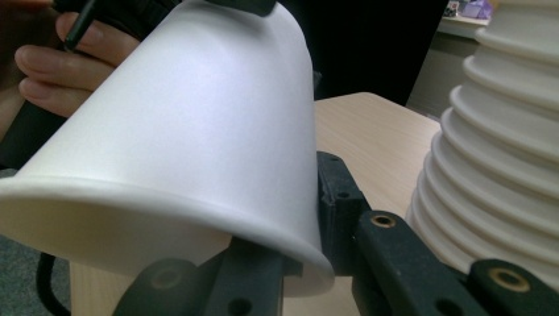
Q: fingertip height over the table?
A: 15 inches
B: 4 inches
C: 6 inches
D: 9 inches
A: C
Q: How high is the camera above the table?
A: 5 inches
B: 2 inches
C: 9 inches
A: C
